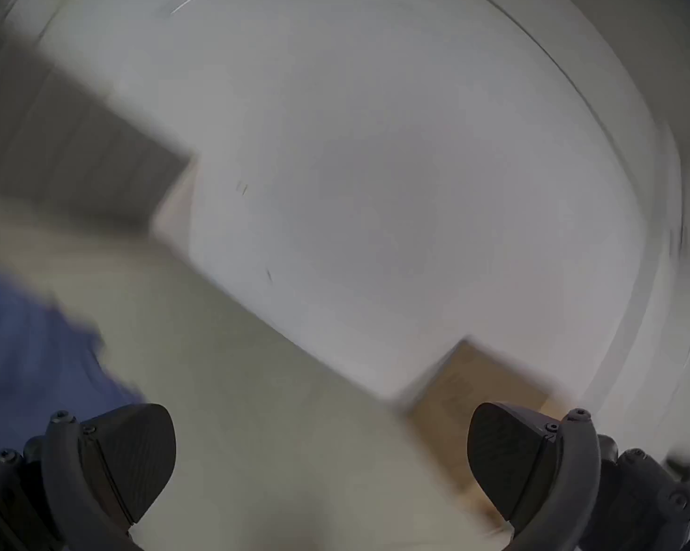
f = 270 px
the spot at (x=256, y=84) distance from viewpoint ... 39 in.
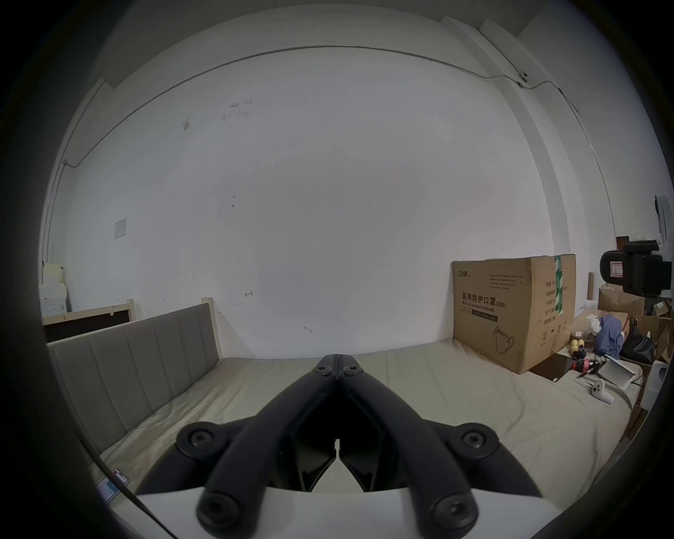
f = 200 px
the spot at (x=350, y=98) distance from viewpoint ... 44 in.
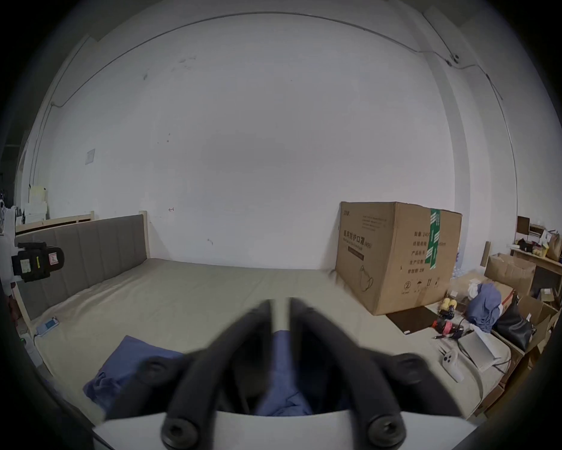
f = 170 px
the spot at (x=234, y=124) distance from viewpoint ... 42 in.
